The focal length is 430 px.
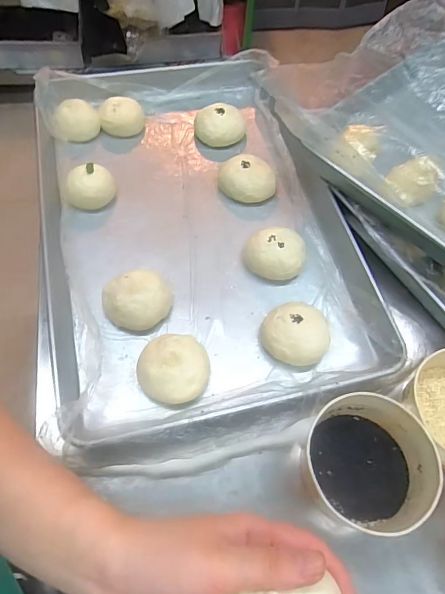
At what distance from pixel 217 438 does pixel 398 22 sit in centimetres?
73.8

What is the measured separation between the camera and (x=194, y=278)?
0.598 m

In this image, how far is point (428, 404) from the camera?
0.508m

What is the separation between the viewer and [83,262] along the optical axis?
59.1 cm

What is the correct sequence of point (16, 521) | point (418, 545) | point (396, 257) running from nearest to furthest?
point (16, 521) < point (418, 545) < point (396, 257)

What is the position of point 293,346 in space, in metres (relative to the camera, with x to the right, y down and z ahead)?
(0.087, 0.061, 0.522)

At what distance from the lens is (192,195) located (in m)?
0.674

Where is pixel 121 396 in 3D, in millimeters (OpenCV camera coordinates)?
(-121, 119, 510)

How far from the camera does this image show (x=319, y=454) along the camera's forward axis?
0.478m

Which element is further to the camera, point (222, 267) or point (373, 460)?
point (222, 267)

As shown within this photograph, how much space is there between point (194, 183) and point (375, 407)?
42.7 cm

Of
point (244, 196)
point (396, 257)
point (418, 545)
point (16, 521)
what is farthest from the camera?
point (244, 196)

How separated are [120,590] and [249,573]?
70mm

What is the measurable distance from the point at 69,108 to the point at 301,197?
1.344ft

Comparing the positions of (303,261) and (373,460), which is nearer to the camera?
(373,460)

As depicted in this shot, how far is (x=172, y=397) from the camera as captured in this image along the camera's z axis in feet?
1.578

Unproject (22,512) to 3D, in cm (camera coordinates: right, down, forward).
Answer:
(-11.6, 12.5, 25.0)

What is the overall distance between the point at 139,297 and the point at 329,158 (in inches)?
12.70

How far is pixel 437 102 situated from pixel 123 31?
157.0 centimetres

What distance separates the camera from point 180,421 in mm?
453

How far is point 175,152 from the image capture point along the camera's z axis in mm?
714

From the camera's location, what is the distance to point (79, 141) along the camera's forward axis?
70.8cm

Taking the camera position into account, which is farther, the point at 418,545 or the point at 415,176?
the point at 415,176
